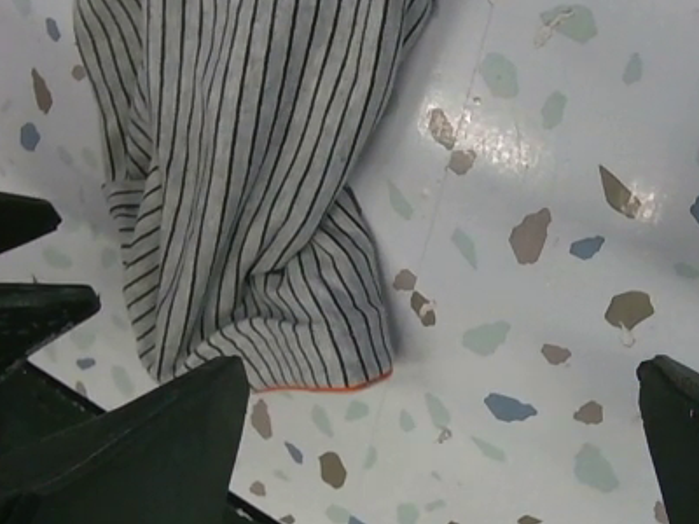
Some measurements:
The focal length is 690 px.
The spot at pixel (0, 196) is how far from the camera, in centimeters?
about 27.1 centimeters
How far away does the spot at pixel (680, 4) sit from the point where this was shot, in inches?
about 6.9 inches
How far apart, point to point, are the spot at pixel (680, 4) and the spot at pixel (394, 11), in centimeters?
about 8.0 centimeters
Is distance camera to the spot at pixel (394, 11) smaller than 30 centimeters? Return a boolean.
true
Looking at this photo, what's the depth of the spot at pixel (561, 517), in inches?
about 9.7 inches
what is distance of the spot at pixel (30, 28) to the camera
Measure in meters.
about 0.321 meters
